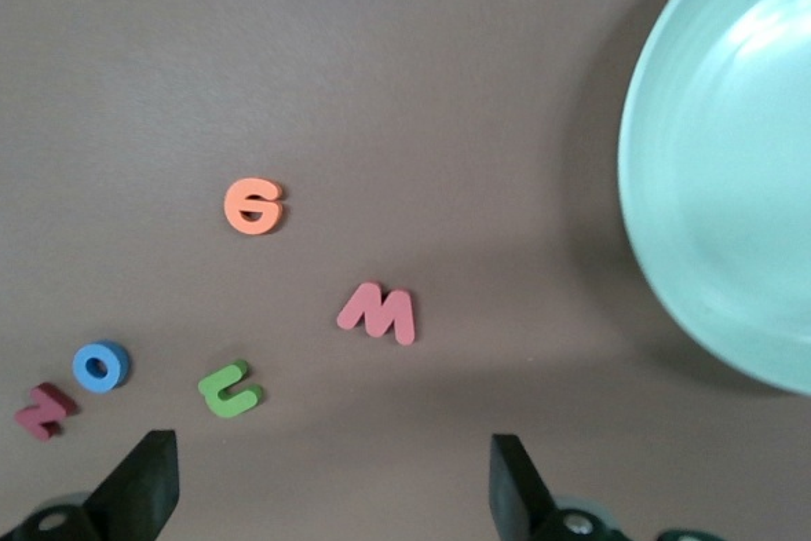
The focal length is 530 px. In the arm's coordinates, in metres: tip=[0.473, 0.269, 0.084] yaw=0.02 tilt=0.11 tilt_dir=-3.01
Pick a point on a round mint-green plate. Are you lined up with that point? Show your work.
Round mint-green plate: pixel (715, 150)
Spot straight below the gripper: (370, 354)
Gap right in the picture ~ 0.145 m
Gap up in the picture ~ 0.092 m
Picture right, in the arm's axes = (cos(yaw), sin(yaw)) = (cos(0.02), sin(0.02)) = (1.000, 0.020)
Picture up, in the arm's axes = (-sin(yaw), cos(yaw)) = (-0.020, 1.000)
Move = gap right * picture right + gap up * picture up = 0.145 * (1.000, 0.020) + 0.092 * (-0.020, 1.000) = (0.143, 0.095) m
Goal = tip + move = (0.473, 0.269) + (0.143, 0.095) = (0.616, 0.364) m
Length of the move = sqrt(0.143**2 + 0.095**2) = 0.172 m
Lined up (within 0.02 m)? 0.172 >= 0.02, so no
